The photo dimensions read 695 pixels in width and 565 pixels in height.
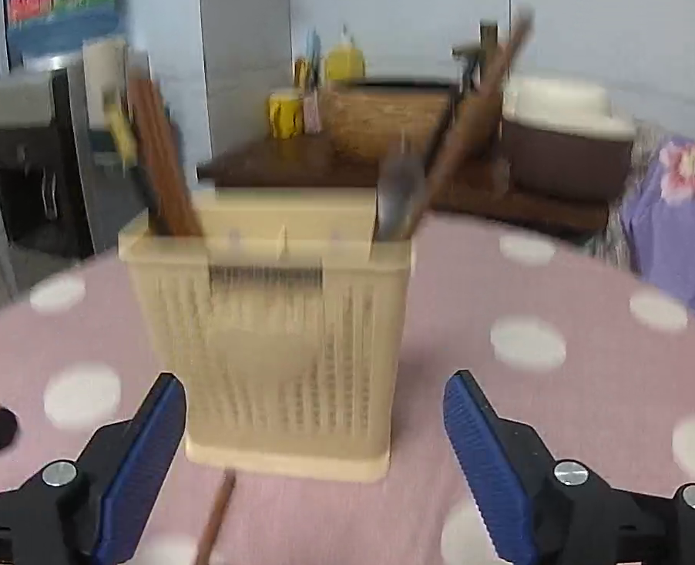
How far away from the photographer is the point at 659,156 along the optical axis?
0.667 meters

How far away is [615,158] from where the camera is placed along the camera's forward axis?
638 mm

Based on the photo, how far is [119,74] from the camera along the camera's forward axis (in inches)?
28.84

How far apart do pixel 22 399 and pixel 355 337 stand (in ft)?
0.975

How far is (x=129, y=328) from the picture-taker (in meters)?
0.416

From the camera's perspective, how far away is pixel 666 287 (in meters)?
0.621

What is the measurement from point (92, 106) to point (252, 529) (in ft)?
2.673

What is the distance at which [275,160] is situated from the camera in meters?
0.945

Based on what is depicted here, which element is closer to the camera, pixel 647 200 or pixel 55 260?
pixel 647 200

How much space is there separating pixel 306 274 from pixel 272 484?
14.8 cm

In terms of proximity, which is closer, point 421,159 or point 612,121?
point 421,159

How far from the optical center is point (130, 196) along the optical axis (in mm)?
971

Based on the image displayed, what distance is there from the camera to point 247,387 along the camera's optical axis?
24.7cm

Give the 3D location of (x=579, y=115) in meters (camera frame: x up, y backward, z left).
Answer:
(0.243, -0.618, -0.351)

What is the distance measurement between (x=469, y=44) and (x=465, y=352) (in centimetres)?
94.3

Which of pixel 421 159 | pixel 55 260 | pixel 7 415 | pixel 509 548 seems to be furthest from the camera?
pixel 55 260

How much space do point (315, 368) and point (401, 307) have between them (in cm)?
5.5

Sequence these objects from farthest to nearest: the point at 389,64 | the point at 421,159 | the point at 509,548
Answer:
the point at 389,64 > the point at 421,159 > the point at 509,548

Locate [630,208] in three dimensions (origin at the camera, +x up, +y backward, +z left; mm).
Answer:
(114, -676, -470)

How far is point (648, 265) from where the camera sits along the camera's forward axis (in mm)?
641

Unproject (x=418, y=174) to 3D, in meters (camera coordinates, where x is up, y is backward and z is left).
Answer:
(0.051, -0.219, -0.034)

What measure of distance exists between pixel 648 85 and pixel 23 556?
129.3 cm

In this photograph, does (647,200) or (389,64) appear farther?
(389,64)
